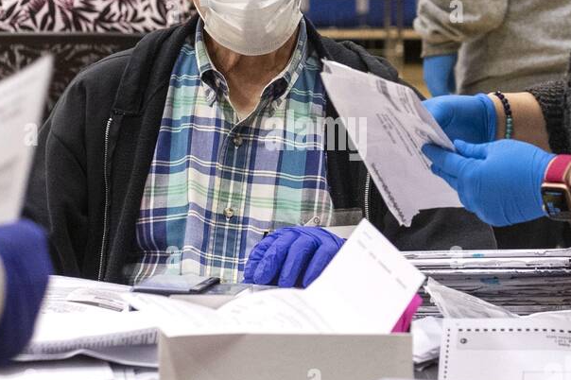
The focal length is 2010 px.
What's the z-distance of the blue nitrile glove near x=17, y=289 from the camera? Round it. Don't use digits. One hundred thirty-four centimetres.
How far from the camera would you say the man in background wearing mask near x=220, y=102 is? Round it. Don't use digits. Two hundred fifty-two centimetres.
